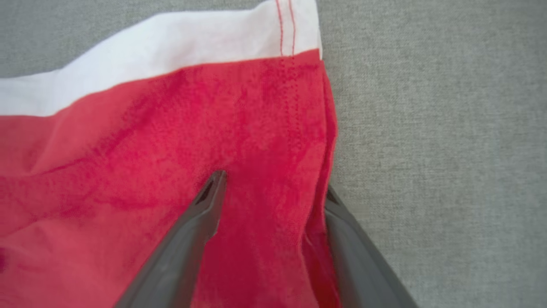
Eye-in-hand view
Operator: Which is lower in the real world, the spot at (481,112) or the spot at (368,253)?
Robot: the spot at (481,112)
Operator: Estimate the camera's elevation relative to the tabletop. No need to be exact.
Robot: roughly 0.10 m
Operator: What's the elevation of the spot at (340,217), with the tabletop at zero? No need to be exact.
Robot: roughly 0.02 m
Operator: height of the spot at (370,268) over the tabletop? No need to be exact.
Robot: roughly 0.04 m
